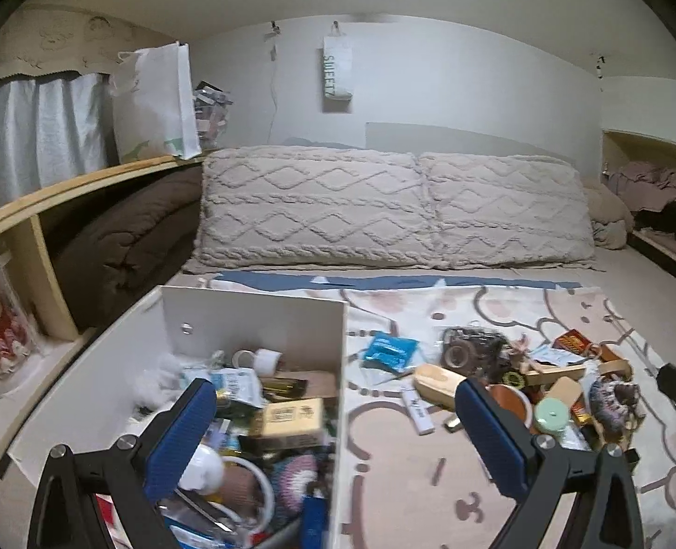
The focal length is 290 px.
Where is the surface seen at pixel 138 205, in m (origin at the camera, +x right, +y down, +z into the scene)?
(-0.425, -0.158, 0.497)

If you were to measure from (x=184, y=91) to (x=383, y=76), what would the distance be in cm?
81.5

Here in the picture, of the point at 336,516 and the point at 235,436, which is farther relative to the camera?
the point at 235,436

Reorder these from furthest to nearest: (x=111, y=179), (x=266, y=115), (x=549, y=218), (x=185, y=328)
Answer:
(x=266, y=115)
(x=549, y=218)
(x=111, y=179)
(x=185, y=328)

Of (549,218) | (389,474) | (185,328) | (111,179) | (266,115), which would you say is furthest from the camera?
(266,115)

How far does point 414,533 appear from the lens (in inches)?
6.63

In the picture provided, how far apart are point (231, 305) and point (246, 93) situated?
115.0 cm

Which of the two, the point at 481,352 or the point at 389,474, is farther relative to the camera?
the point at 481,352

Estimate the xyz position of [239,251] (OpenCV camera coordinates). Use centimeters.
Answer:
(-24.5, -6.0, 68.8)

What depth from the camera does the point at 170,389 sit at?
271 millimetres

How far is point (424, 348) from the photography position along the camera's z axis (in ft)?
1.344

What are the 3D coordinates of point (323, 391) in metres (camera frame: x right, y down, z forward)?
(-0.017, 0.134, 0.311)

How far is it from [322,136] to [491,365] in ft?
3.693

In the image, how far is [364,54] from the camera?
3.182 feet

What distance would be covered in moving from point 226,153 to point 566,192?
1.139 metres

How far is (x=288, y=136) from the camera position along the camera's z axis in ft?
3.777

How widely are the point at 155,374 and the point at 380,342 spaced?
30.3 centimetres

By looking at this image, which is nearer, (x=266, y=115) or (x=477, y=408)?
(x=477, y=408)

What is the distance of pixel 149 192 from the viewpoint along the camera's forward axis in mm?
552

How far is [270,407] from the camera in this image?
27.2cm

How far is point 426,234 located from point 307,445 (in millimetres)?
651

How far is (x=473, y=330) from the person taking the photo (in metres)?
0.359

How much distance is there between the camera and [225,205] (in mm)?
706
